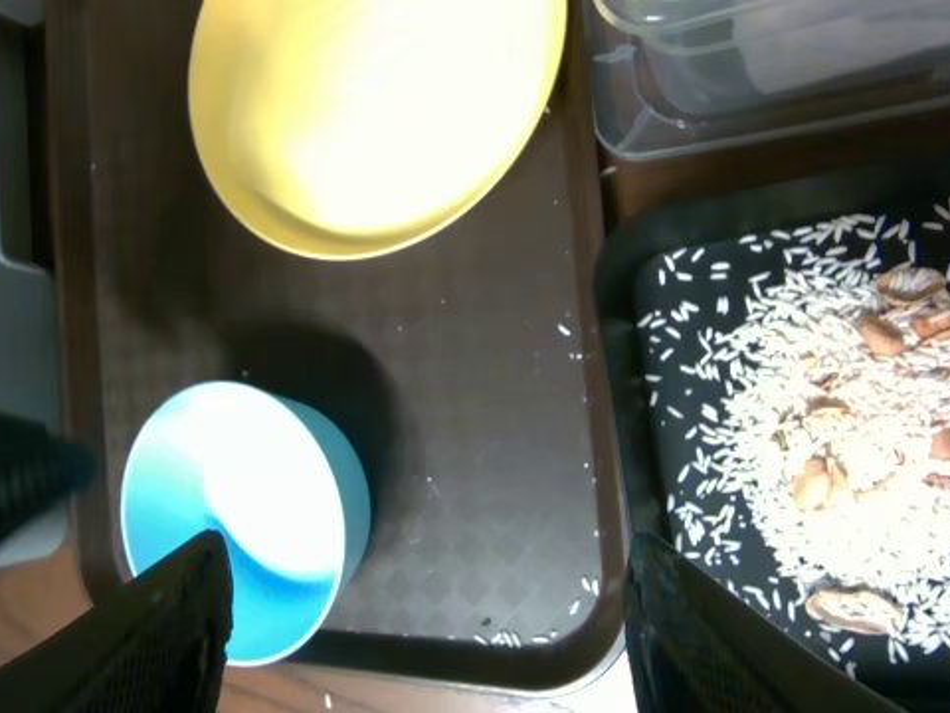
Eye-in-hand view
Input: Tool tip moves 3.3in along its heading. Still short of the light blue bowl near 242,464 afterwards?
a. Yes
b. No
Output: a
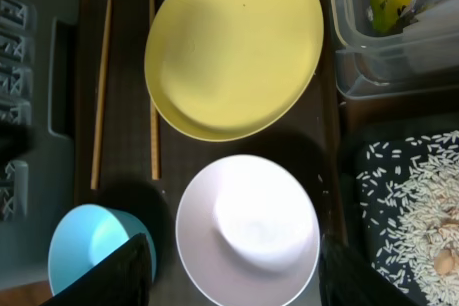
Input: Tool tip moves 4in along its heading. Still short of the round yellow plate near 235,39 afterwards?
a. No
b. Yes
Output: b
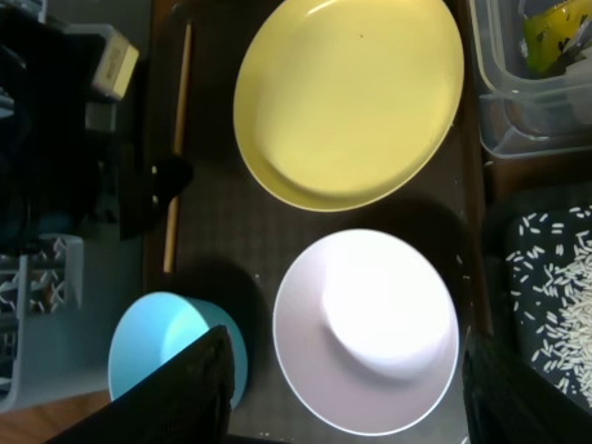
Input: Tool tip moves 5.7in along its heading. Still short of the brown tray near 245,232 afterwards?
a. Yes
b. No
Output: a
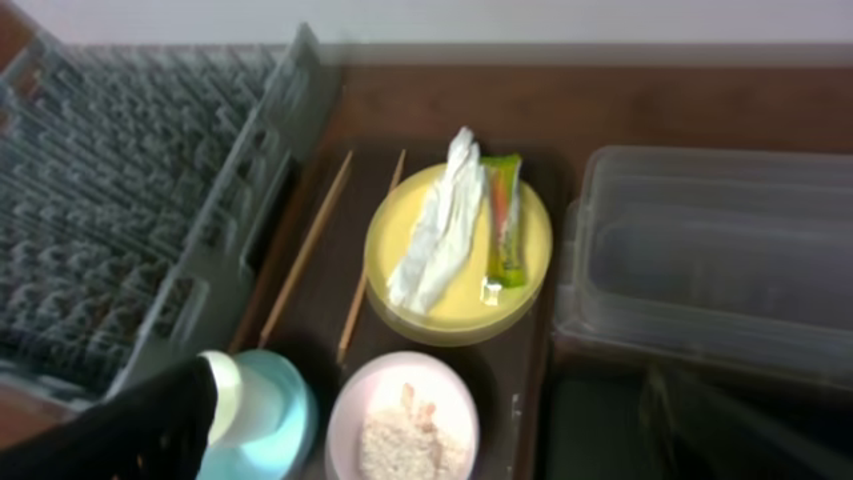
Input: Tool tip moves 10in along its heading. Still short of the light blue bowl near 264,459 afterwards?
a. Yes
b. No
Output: b
